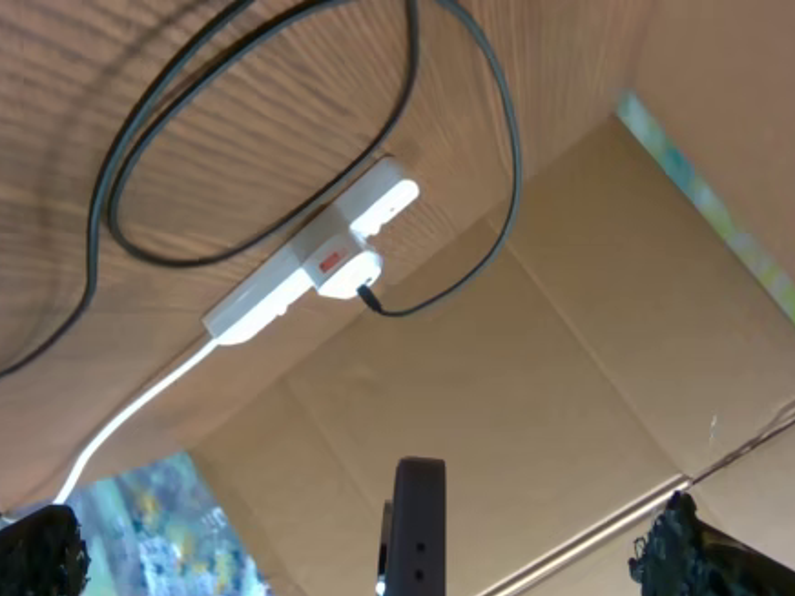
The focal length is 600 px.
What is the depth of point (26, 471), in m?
0.541
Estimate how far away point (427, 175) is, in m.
0.535
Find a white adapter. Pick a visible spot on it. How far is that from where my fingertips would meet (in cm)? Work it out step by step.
Where the fingertips would meet: at (369, 539), depth ≈ 9.5 cm
White adapter: at (327, 261), depth ≈ 44.1 cm
Forward = object depth - fingertip depth = 44.1 - 9.5 = 34.6 cm
Right of the fingertips ≈ -3.5 cm
Down from the fingertips ≈ -8.4 cm
Distance = √(forward² + right² + down²) = √(34.6² + (-3.5)² + (-8.4)²) = 35.8 cm
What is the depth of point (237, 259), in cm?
43.6
